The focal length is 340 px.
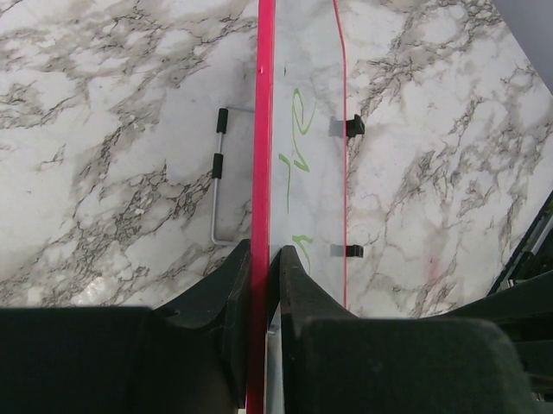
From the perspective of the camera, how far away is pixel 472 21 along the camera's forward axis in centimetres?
53.7

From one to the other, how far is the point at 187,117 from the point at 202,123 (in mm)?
16

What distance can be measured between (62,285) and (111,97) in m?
0.184

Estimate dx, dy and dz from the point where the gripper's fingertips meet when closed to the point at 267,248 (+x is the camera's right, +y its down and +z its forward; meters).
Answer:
(0.002, -0.005, -0.029)

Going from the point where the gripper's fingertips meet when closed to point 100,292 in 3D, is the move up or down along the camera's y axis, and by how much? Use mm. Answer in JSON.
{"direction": "down", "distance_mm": 57}

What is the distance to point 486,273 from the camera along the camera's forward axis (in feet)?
1.603

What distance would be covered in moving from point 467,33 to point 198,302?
62.7cm

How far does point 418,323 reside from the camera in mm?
33

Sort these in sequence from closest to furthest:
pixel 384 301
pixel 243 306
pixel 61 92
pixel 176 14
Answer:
pixel 243 306 → pixel 61 92 → pixel 176 14 → pixel 384 301

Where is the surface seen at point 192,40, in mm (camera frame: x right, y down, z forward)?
(-94, -187, 367)

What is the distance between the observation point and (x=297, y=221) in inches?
6.67

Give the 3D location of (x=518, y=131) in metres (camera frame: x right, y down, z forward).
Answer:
(0.392, -0.131, 0.548)

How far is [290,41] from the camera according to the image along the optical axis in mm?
162

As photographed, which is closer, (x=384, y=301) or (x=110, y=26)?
(x=110, y=26)

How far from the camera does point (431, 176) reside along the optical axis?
47.0 cm

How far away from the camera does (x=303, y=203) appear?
7.21 inches

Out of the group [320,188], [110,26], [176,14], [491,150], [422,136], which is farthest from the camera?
[491,150]

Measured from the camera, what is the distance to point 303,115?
7.35 inches

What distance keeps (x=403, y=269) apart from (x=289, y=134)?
33.6 cm

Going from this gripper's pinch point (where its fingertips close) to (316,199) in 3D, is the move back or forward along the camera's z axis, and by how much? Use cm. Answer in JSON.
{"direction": "forward", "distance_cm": 7.1}

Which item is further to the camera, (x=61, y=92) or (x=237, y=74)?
(x=237, y=74)

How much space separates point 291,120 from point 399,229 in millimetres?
325

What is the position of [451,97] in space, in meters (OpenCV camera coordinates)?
(0.258, -0.171, 0.502)

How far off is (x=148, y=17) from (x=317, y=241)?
1.005 feet

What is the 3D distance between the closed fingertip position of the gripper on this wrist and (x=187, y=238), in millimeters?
212

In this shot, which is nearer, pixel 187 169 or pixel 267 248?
pixel 267 248

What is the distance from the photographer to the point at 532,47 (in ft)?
1.895
